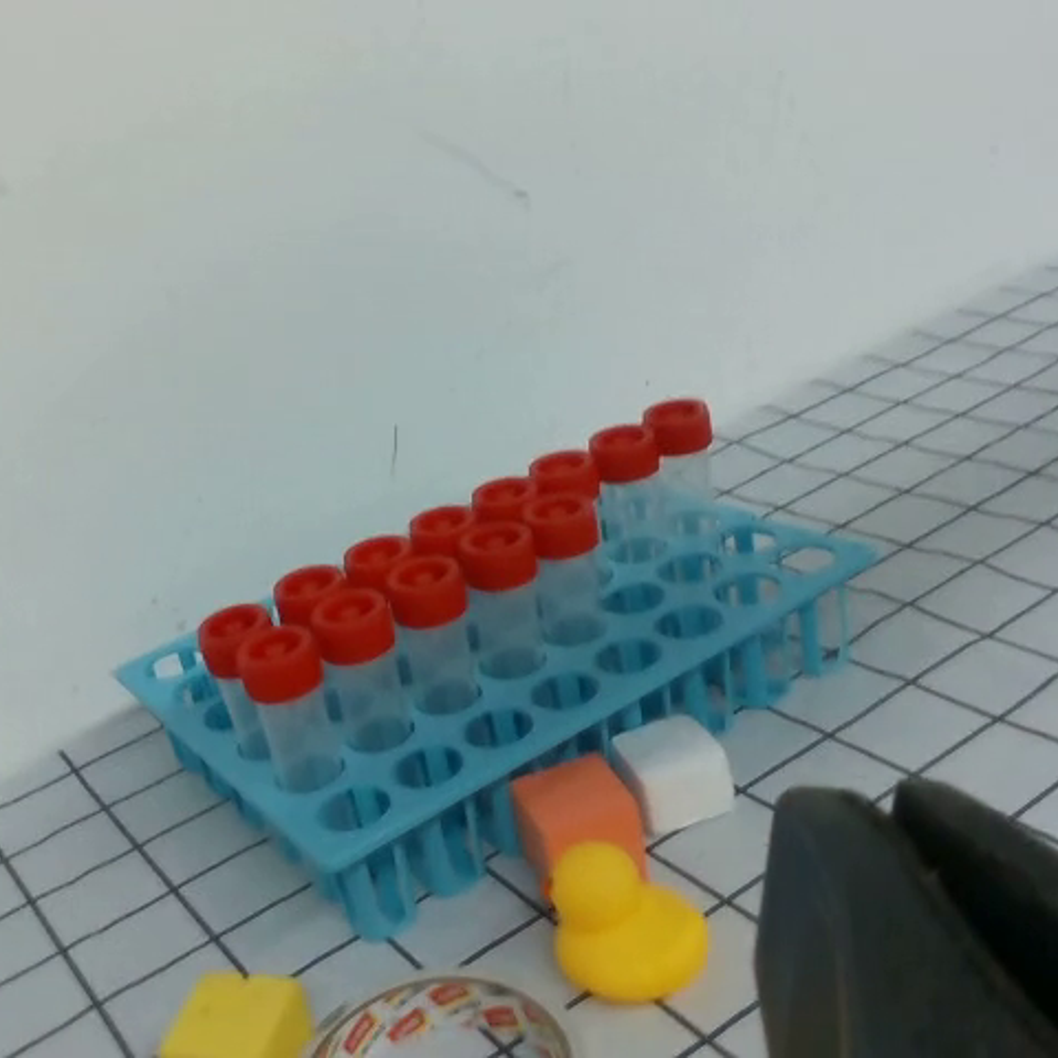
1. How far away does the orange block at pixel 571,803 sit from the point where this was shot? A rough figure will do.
18 inches
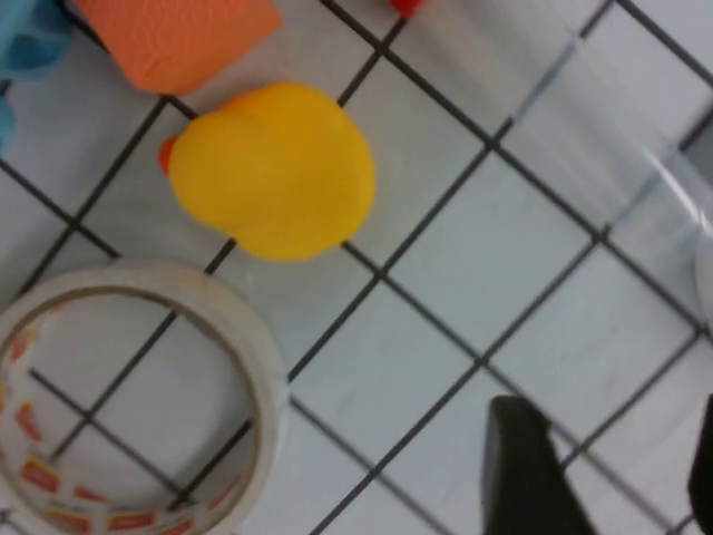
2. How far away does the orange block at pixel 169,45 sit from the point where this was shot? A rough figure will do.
6 inches
